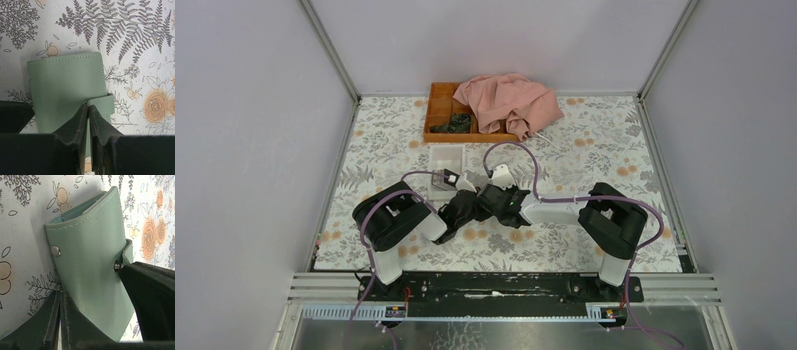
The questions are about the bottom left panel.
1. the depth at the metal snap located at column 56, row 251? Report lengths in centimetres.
Around 13.9 centimetres
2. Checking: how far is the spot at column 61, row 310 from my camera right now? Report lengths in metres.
Around 0.112 metres
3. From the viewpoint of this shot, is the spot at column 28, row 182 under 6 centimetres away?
No
